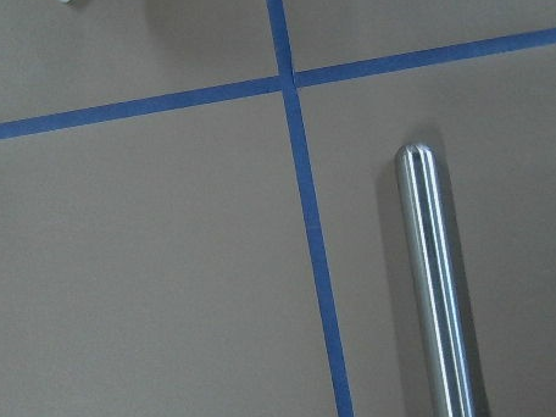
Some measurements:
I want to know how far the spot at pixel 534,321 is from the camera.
About 0.358 meters.
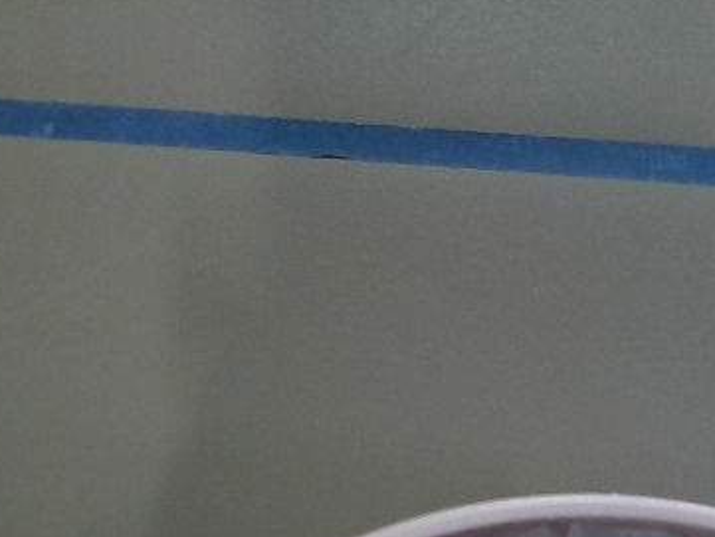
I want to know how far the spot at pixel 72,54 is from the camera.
About 0.260 meters.
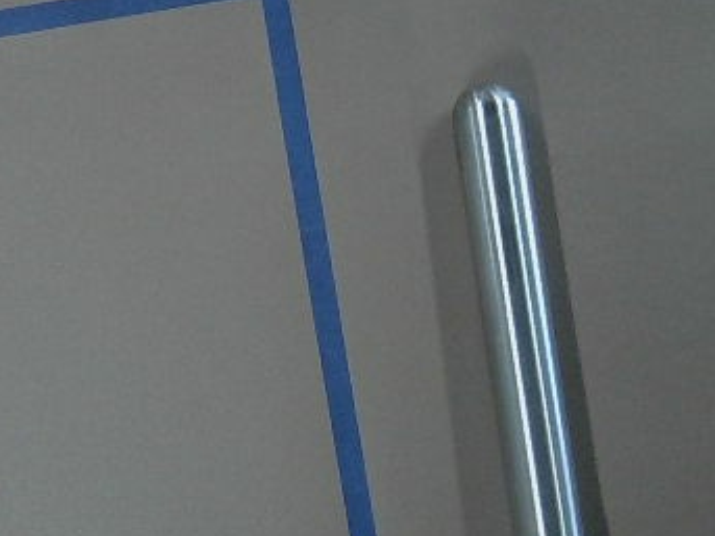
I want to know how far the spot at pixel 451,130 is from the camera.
About 0.362 meters.
